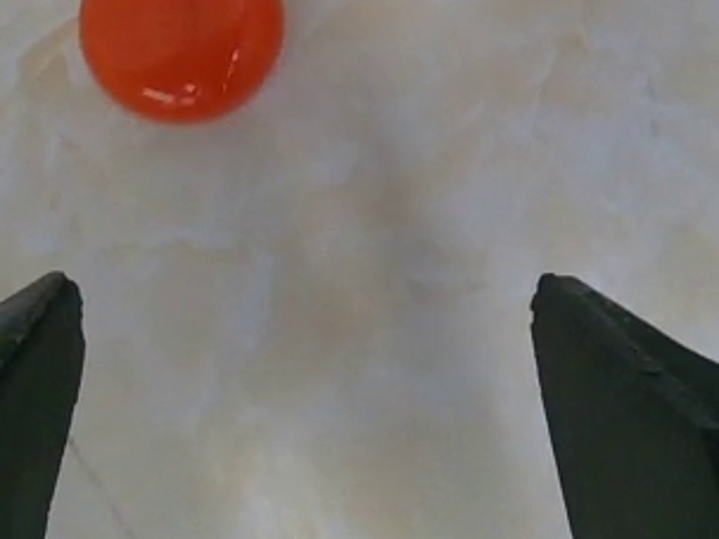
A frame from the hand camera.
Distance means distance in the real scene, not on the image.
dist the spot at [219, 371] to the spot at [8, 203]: 7 cm
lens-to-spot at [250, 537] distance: 23 cm
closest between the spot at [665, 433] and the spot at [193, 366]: the spot at [665, 433]
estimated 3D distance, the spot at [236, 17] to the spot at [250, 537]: 12 cm
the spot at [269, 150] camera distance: 23 cm
